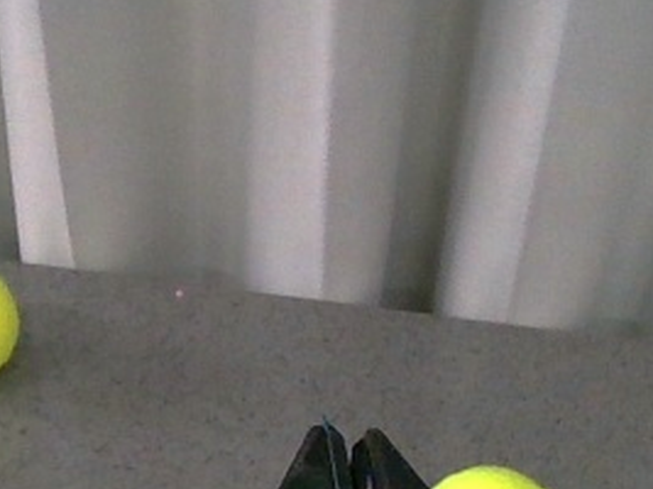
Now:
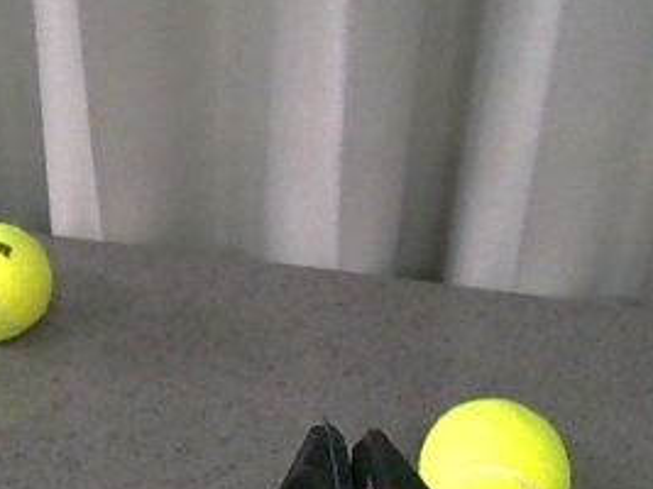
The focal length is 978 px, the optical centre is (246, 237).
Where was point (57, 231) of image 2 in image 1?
[26, 257]
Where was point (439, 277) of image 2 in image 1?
[429, 309]
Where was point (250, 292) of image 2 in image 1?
[230, 325]
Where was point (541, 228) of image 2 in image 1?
[539, 258]
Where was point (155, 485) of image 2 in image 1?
out of view
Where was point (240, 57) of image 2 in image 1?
[218, 77]
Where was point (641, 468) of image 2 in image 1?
out of view
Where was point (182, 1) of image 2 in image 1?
[154, 17]
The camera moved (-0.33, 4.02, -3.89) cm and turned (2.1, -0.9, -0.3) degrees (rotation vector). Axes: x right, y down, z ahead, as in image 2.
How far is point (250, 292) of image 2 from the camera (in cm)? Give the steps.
Match in image 1: (230, 325)
Lens distortion: small
Corrected for the turn = (230, 325) rotated by (-2.1, 0.9, 0.3) degrees = (245, 361)
Shift in y = 361 - 292 = 69 px
Pixels from centre = 361 - 237 = 124 px
Depth = (focal length × move down - pixels from centre × move ahead) / shift = (978 × 4.02 - 124 × (-3.89)) / 69 = (3931.56 - (-482.36)) / 69 = 4413.92 / 69 = 64.0 cm
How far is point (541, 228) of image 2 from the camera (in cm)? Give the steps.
Match in image 1: (539, 258)
Lens distortion: small
Corrected for the turn = (539, 258) rotated by (-2.1, 0.9, 0.3) degrees = (556, 296)
Shift in y = 296 - 228 = 68 px
Pixels from centre = 296 - 237 = 59 px
Depth = (focal length × move down - pixels from centre × move ahead) / shift = (978 × 4.02 - 59 × (-3.89)) / 68 = (3931.56 - (-229.51)) / 68 = 4161.07 / 68 = 61.2 cm
